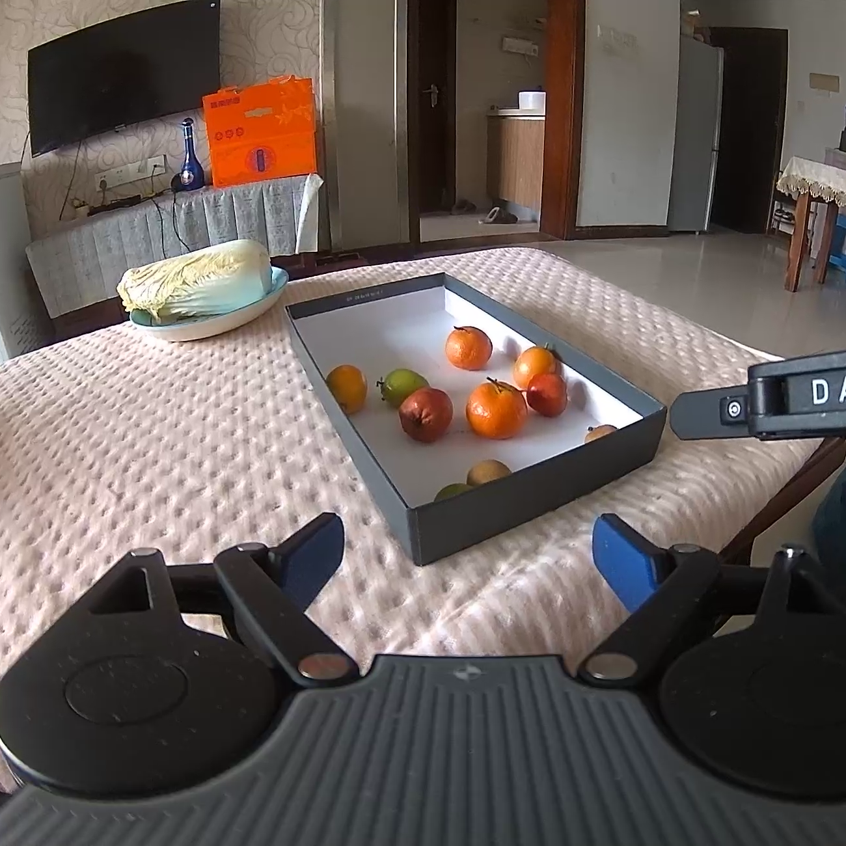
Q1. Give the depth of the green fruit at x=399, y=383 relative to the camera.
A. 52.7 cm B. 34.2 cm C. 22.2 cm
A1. B

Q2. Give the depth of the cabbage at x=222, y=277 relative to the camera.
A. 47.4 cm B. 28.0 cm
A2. A

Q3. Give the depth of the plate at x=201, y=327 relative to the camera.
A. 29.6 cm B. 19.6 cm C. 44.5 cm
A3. C

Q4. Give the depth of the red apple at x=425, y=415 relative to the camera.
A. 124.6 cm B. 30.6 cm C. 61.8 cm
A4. B

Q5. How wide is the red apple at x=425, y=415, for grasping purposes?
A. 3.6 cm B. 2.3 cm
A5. A

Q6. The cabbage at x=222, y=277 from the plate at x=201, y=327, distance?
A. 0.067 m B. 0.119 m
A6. A

